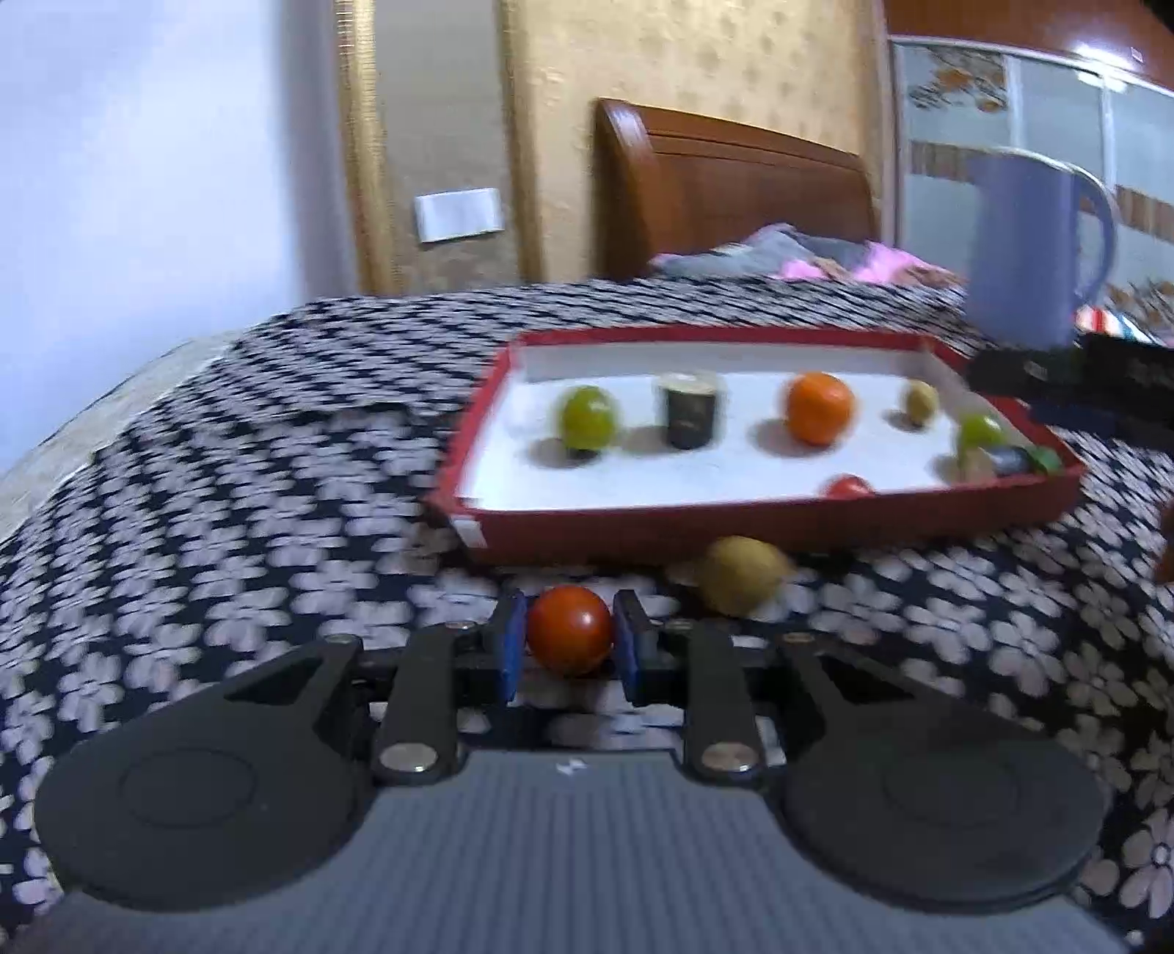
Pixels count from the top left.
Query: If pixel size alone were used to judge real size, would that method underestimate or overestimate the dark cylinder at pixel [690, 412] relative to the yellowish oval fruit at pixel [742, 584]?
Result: underestimate
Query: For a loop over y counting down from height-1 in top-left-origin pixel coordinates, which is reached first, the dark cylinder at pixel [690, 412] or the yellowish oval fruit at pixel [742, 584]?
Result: the yellowish oval fruit
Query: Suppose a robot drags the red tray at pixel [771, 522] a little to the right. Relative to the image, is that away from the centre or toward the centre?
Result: away from the centre
